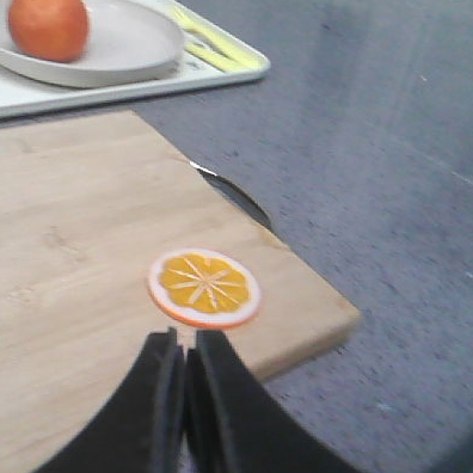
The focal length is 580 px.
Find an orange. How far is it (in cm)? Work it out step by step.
Pixel: (47, 14)
Endpoints: (8, 23), (88, 23)
Apparent span = 88 − 8 = 80 px
True span ≈ 6.7 cm
Distance = focal length × true span / apparent span = 580 × 6.7 / 80 = 48.6 cm
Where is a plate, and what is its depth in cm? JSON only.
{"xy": [134, 44], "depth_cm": 60.5}
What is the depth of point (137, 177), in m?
0.382
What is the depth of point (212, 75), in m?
0.541
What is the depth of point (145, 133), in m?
0.431
